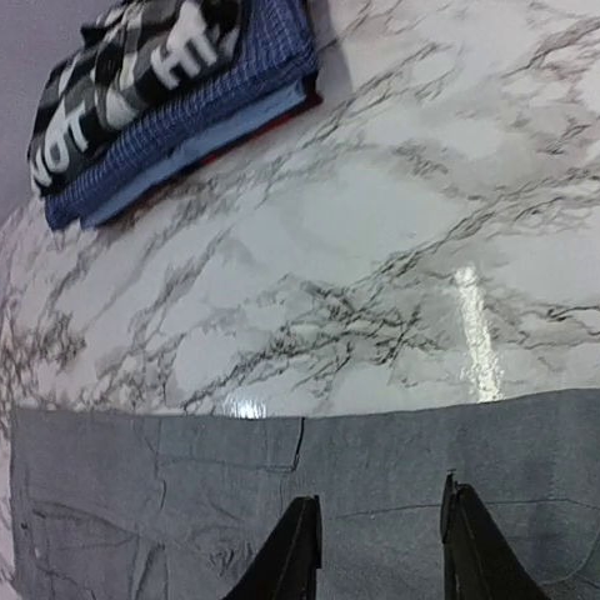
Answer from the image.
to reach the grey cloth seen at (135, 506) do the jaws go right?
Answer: nope
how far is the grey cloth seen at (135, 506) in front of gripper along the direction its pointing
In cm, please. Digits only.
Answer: 11.2
